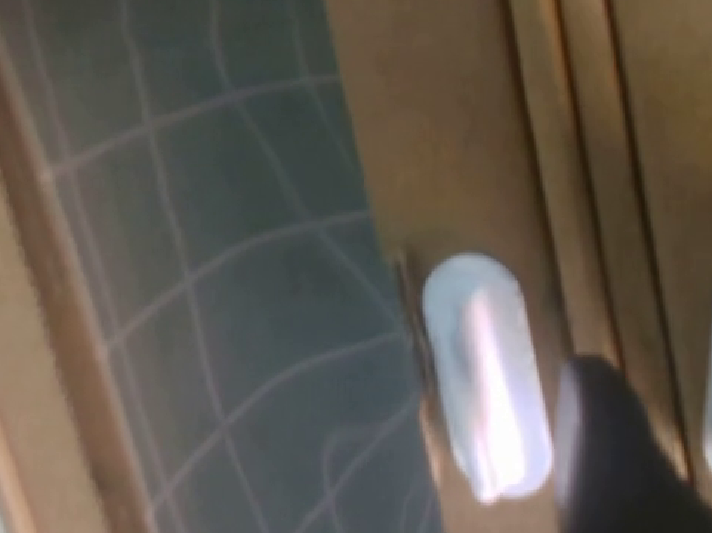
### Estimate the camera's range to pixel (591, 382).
Approximately 0.094 m

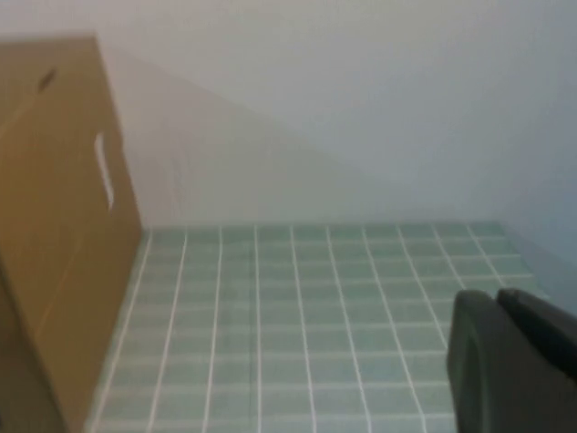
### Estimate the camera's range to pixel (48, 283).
Approximately 0.416 m

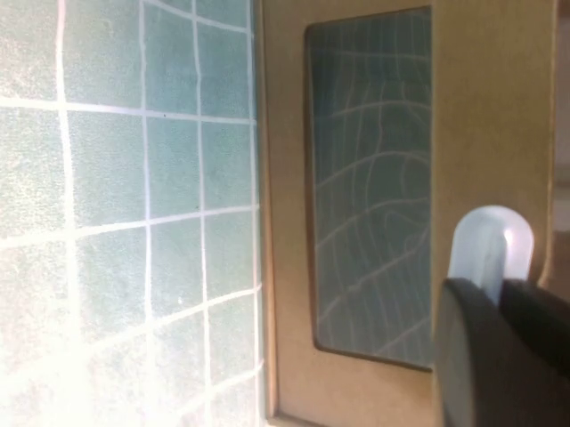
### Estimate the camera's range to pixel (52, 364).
Approximately 0.201 m

